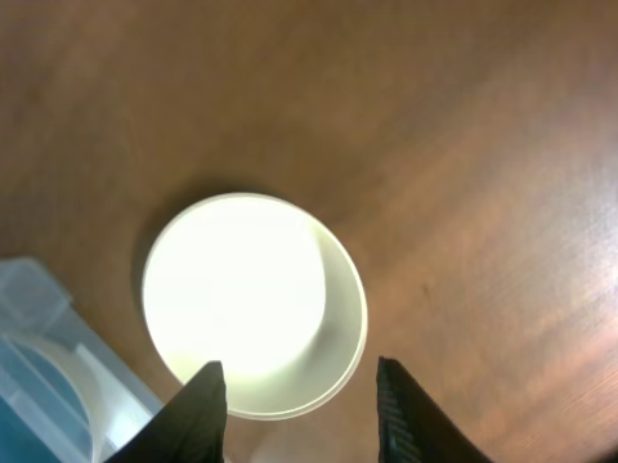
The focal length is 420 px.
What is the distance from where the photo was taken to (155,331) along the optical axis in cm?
38.4

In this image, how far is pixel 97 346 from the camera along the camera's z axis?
1.472 feet

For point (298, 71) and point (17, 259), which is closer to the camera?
point (298, 71)

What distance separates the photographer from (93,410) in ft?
1.238

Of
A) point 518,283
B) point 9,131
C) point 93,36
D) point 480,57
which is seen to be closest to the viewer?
point 480,57

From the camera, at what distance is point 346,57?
36.3 centimetres

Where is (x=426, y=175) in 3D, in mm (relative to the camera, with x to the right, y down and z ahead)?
(102, -49, 367)

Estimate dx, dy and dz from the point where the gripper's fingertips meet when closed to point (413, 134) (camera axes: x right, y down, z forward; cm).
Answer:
(9.4, -11.8, 26.9)

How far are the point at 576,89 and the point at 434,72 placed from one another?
11.0cm

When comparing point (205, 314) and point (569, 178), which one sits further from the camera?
point (205, 314)

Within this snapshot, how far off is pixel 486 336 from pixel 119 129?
402mm

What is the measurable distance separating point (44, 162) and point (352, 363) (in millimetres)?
378

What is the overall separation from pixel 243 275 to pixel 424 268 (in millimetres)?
170

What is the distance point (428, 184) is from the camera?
368 mm

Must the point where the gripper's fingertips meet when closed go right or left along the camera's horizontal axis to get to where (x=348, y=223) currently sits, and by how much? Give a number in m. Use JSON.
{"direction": "right", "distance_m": 0.040}

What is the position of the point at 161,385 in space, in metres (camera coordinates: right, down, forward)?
(-0.160, 0.167, 0.445)

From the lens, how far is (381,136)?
36.8 cm

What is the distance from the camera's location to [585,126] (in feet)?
1.120

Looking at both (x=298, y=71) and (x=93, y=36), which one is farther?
(x=93, y=36)

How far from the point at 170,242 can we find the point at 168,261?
0.066 ft

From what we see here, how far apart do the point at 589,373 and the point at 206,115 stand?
1.357ft

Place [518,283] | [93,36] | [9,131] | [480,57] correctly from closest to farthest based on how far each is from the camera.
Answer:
[480,57] < [518,283] < [93,36] < [9,131]

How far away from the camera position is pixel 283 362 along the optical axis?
41.3cm

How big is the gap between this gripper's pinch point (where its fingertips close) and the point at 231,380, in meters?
0.334

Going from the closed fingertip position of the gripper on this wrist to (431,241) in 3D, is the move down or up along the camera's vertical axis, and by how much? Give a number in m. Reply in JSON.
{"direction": "up", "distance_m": 0.026}

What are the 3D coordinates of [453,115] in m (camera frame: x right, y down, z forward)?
(0.121, -0.098, 0.356)

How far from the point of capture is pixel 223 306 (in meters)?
0.417
